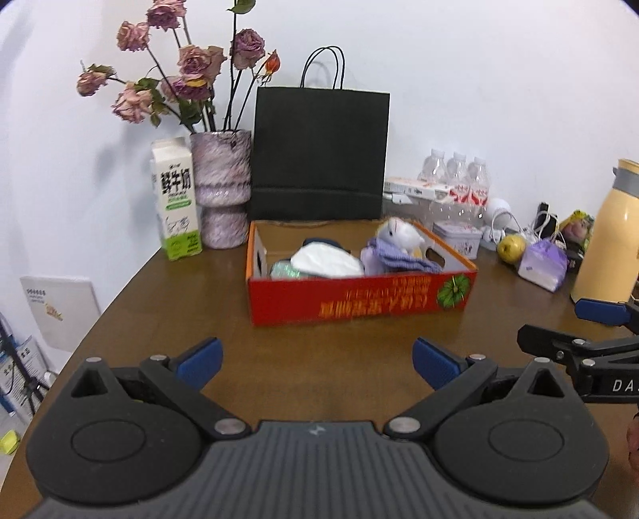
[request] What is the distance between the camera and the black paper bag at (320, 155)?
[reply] 21.1 inches
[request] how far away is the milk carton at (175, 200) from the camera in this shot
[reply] 19.8 inches
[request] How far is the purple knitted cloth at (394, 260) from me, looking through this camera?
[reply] 15.2 inches
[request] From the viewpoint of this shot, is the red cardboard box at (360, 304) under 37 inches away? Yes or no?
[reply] yes
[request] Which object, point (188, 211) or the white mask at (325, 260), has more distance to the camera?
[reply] point (188, 211)
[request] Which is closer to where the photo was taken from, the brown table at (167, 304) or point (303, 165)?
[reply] the brown table at (167, 304)
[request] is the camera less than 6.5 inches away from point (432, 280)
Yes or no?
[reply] no
